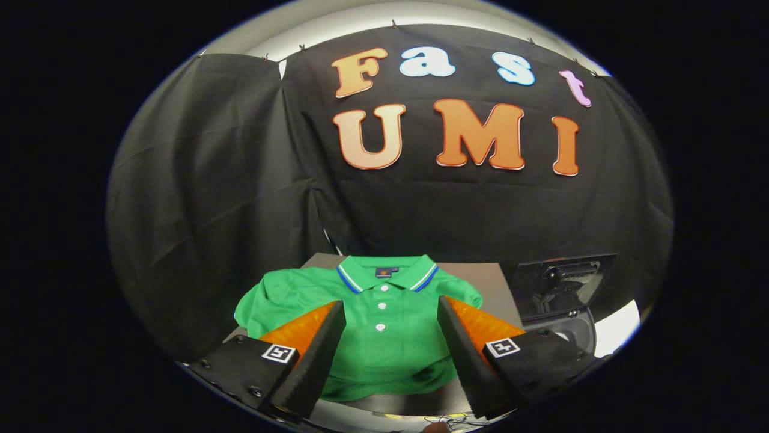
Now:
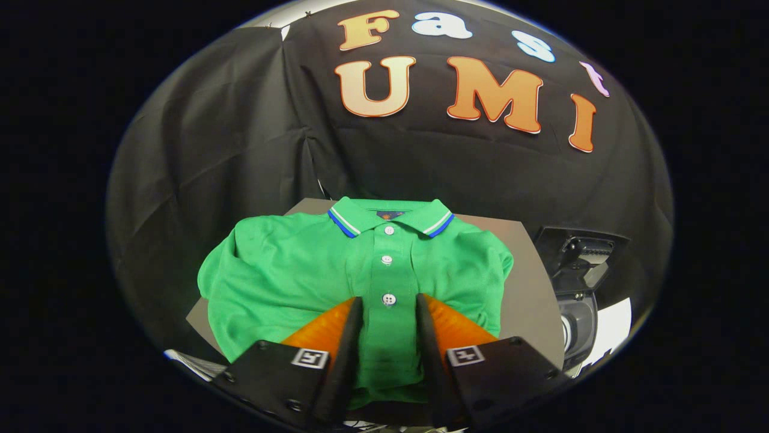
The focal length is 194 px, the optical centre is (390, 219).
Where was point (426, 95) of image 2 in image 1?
[416, 144]
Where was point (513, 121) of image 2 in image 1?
[498, 160]
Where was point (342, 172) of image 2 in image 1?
[346, 220]
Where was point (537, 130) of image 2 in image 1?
[521, 165]
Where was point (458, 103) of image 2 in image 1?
[446, 151]
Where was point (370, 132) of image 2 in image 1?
[370, 184]
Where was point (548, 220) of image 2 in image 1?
[542, 248]
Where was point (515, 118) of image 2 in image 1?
[499, 157]
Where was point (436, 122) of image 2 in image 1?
[428, 172]
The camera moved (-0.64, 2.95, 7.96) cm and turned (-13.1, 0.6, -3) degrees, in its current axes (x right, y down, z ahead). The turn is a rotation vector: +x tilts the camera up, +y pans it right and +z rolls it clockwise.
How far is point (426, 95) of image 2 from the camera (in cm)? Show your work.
Same point in image 1: (416, 144)
Lens distortion: too large to triangulate
Depth ≈ 56.2 cm
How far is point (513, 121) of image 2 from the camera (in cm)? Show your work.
Same point in image 1: (498, 160)
Lens distortion: too large to triangulate
Depth ≈ 52.9 cm
